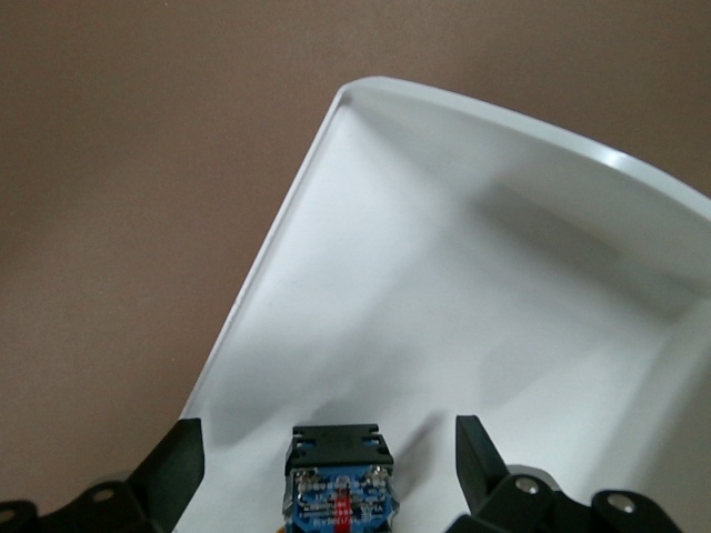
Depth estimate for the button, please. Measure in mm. approx. 135 mm
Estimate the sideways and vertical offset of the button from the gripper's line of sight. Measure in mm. right by 5 mm, down by 3 mm
